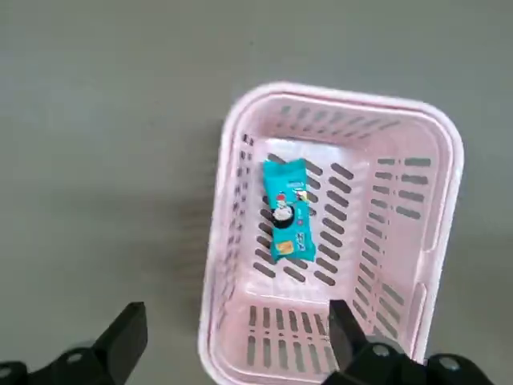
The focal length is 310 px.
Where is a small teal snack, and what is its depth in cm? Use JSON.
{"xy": [284, 180], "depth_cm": 37.6}
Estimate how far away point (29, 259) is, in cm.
41.8
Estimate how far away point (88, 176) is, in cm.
40.7
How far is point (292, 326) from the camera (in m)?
0.375
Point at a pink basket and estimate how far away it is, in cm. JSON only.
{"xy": [383, 156], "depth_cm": 36.6}
